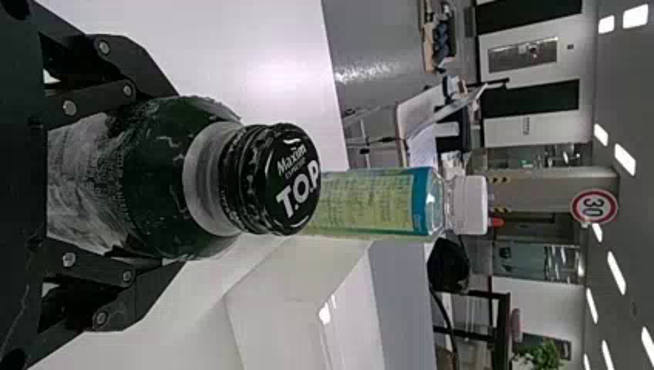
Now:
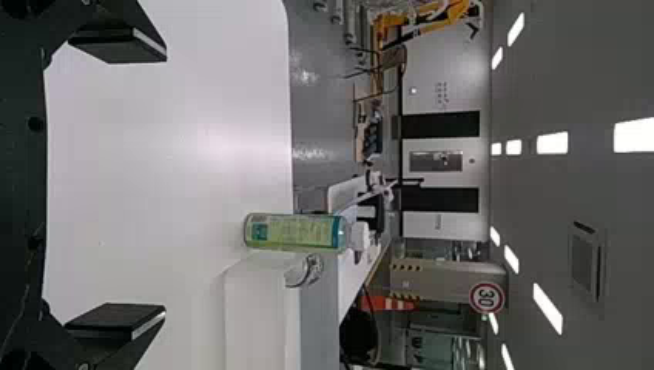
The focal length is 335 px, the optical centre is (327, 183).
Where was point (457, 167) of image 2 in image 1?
[550, 57]
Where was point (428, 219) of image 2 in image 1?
[513, 125]
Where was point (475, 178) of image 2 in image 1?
[575, 67]
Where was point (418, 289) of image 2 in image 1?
[505, 201]
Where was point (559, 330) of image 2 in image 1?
out of view
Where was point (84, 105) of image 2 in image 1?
out of view
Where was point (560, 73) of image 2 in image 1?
out of view
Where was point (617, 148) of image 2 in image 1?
out of view
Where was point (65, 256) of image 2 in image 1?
out of view
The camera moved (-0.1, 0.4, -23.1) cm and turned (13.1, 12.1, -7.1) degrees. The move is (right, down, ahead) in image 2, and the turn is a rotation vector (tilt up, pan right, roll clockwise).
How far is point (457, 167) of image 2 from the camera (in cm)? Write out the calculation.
Match in image 1: (550, 57)
Lens distortion: small
Corrected for the turn = (550, 57) rotated by (-13.1, -12.1, 7.1) degrees = (459, 167)
Shift in x = 459 - 457 = 2 px, too small to triangulate
Depth by eye ≈ 740.0 cm
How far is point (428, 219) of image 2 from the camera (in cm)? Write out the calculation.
Match in image 1: (513, 125)
Lens distortion: small
Corrected for the turn = (513, 125) rotated by (-13.1, -12.1, 7.1) degrees = (429, 221)
Shift in y = 221 - 219 = 2 px, too small to triangulate
Depth by eye ≈ 764.8 cm
